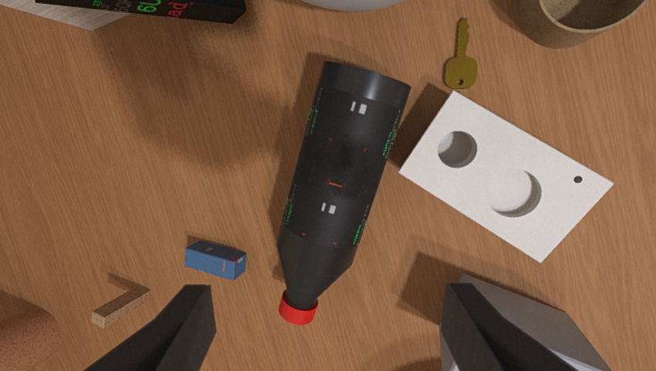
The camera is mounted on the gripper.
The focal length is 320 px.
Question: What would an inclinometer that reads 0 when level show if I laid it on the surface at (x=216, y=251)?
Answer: approx. 90°

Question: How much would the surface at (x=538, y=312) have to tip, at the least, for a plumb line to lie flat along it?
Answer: approx. 0°

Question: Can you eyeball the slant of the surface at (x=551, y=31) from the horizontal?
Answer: approx. 90°

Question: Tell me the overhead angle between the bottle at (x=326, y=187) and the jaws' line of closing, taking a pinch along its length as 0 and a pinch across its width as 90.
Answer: approx. 73°

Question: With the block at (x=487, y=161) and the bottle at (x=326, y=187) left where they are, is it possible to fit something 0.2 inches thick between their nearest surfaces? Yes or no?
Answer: yes

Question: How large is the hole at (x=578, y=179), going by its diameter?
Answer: approx. 0.2 inches

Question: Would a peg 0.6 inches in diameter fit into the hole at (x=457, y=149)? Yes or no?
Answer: yes

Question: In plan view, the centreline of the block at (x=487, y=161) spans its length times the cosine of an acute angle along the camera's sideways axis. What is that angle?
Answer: approx. 31°

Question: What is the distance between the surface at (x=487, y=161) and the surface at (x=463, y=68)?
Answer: approx. 2.7 inches

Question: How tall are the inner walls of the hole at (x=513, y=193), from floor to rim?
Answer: approx. 0.3 inches

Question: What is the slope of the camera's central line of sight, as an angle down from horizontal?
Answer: approx. 71°

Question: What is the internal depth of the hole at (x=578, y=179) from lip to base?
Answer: approx. 0.3 inches

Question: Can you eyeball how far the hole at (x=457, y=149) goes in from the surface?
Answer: approx. 1.0 inches

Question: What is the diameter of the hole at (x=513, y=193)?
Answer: approx. 1.2 inches

